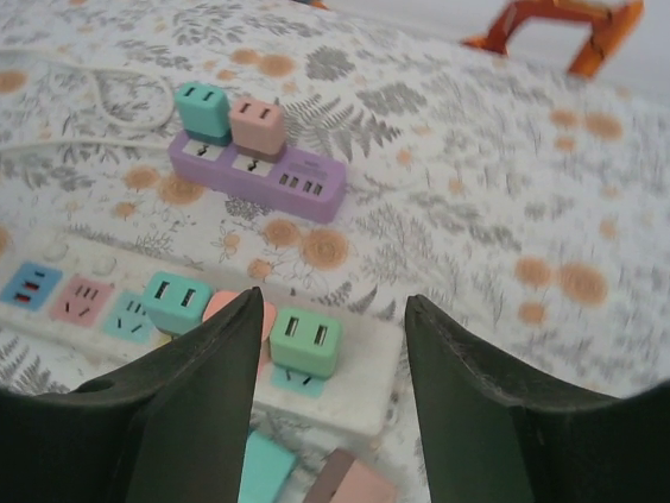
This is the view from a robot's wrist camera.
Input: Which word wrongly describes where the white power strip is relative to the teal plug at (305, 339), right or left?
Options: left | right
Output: right
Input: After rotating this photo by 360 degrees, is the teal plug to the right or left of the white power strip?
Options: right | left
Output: right
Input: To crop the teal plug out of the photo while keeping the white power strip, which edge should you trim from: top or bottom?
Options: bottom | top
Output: bottom
